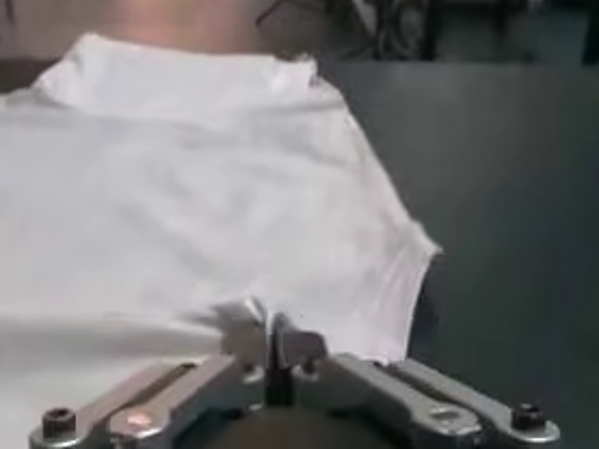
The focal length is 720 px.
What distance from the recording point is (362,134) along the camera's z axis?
409mm

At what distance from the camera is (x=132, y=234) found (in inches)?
12.79

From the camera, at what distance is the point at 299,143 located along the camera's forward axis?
403 mm

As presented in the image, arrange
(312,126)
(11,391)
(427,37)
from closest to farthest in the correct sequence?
(11,391) < (312,126) < (427,37)

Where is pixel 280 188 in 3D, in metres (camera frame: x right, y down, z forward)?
(-0.011, -0.018, 0.358)

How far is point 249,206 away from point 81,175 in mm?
97

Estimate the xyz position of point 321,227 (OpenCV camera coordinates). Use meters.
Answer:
(0.009, 0.001, 0.330)

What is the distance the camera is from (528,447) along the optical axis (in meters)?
0.153

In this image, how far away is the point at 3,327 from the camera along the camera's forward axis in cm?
27.2

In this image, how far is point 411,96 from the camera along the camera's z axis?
1.513 feet

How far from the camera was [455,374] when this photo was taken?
0.843 ft

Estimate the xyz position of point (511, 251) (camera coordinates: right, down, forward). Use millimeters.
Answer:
(91, 11, 318)

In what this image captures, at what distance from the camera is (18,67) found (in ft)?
1.689

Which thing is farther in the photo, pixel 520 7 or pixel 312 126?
pixel 520 7

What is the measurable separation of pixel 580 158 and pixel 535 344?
6.23 inches

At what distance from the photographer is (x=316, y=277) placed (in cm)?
29.8

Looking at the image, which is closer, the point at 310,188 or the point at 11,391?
the point at 11,391

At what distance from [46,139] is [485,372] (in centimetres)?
28.0

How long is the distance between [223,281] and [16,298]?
0.281ft

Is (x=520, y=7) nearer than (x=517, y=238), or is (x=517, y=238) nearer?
(x=517, y=238)

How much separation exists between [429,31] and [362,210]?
189.5cm

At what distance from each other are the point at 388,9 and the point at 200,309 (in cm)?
203.6

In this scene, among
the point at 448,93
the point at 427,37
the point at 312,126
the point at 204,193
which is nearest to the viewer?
the point at 204,193
